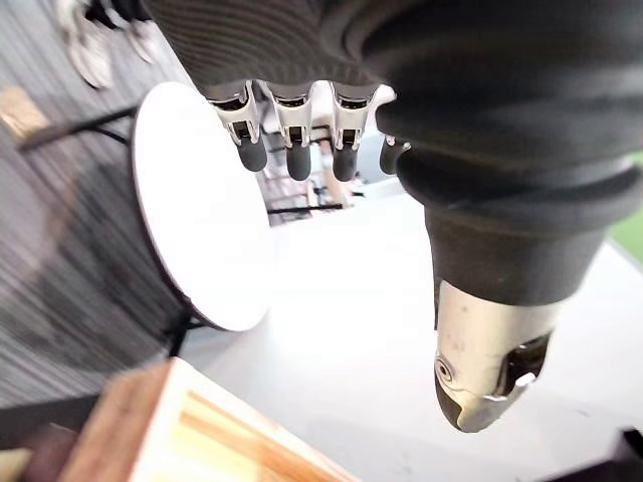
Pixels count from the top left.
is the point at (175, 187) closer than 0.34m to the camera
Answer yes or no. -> No
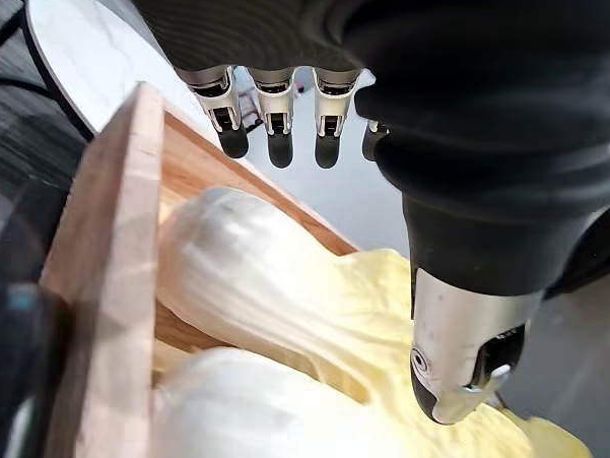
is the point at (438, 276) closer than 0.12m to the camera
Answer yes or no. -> Yes
